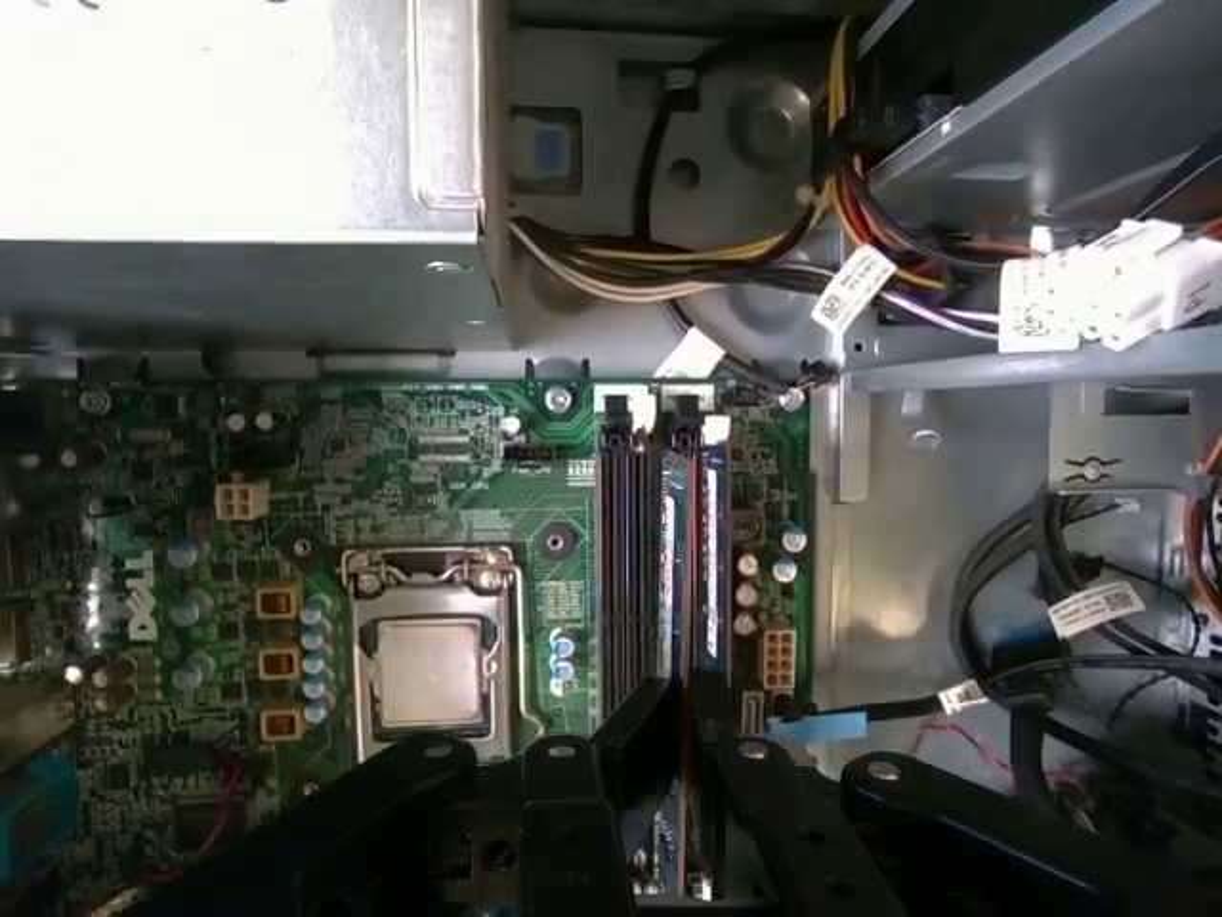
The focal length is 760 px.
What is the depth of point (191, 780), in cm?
22.5
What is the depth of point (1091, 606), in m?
0.227
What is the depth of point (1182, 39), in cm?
11.6
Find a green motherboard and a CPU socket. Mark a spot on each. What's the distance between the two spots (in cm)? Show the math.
Green motherboard: at (214, 543), depth ≈ 22.1 cm
CPU socket: at (434, 610), depth ≈ 22.5 cm
Difference across the image ≈ 6.7 cm
Depth difference = 22.5 - 22.1 = 0.4 cm
Total distance = sqrt(difference across the image^2 + depth difference^2) = sqrt(6.7^2 + 0.4^2) = 6.7 cm
